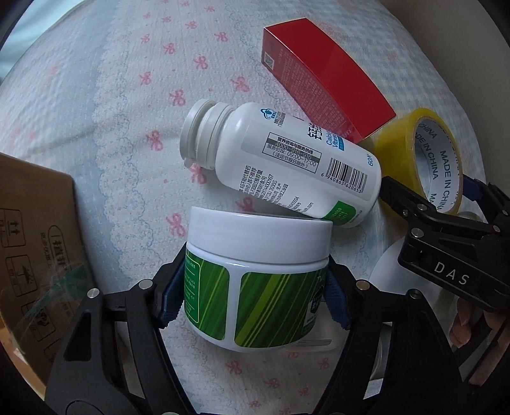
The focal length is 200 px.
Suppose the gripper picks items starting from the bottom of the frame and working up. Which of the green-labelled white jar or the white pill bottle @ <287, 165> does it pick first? The green-labelled white jar.
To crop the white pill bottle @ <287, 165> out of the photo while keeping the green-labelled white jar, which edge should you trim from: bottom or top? Top.
